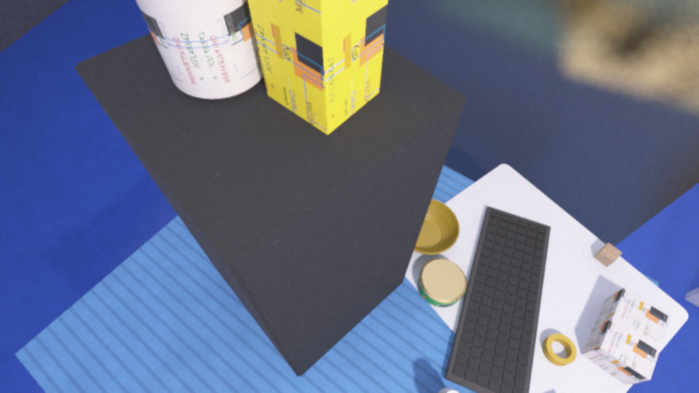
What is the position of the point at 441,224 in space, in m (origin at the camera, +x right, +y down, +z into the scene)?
(0.189, 0.057, 0.785)

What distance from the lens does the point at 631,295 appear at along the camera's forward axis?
2.146 ft

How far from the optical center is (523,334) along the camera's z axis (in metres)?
0.66

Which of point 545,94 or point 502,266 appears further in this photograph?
point 545,94

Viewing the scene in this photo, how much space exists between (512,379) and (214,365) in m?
0.49

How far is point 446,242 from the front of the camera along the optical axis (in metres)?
0.76

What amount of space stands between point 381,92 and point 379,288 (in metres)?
0.36

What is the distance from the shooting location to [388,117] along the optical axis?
33.1 centimetres

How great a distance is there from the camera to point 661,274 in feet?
5.51

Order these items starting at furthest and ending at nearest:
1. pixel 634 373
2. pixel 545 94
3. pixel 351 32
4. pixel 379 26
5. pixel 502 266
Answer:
pixel 545 94 > pixel 502 266 > pixel 634 373 > pixel 379 26 > pixel 351 32

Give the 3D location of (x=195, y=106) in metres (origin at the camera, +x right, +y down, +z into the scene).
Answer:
(-0.135, -0.079, 0.336)

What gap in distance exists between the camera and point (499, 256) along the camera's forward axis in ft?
2.42

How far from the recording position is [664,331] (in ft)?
2.04

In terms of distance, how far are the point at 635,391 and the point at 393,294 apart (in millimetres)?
1323

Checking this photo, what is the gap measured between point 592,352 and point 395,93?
0.58 m

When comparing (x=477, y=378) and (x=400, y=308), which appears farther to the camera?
(x=400, y=308)

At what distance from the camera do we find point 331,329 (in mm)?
567
